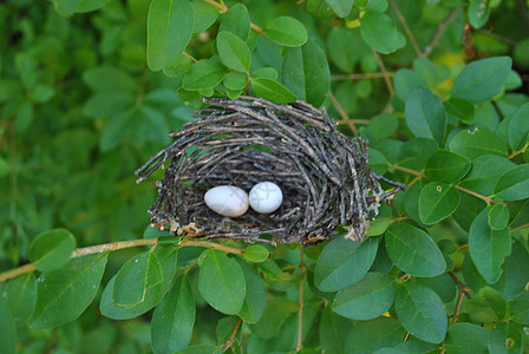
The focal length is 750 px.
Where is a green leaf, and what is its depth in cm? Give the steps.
Pixel: (67, 290)
Opposite edges: (31, 326), (106, 254)
Size in the image = √((106 - 31)² + (326 - 254)²) = 104 px
Actual size ≈ 3.9 cm
Depth = focal length × actual size / size in the image = 750 × 3.9 / 104 = 28.1 cm
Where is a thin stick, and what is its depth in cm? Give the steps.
Pixel: (363, 76)
Opposite edges: (331, 78), (393, 74)
Size in the image = √((393 - 331)² + (78 - 74)²) = 62 px
Actual size ≈ 3.6 cm
Depth = focal length × actual size / size in the image = 750 × 3.6 / 62 = 43.5 cm
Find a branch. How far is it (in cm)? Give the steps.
Pixel: (384, 72)
Opposite edges: (374, 50), (393, 93)
Size in the image = √((393 - 374)² + (93 - 50)²) = 47 px
Actual size ≈ 2.6 cm
Depth = focal length × actual size / size in the image = 750 × 2.6 / 47 = 41.5 cm
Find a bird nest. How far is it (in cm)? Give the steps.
Pixel: (266, 156)
Opposite edges: (143, 165), (403, 187)
Size in the image = √((403 - 143)² + (187 - 165)²) = 261 px
Actual size ≈ 11.7 cm
Depth = focal length × actual size / size in the image = 750 × 11.7 / 261 = 33.6 cm
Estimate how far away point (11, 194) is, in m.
0.468
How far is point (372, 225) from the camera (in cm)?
30.3
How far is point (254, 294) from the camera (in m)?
0.313
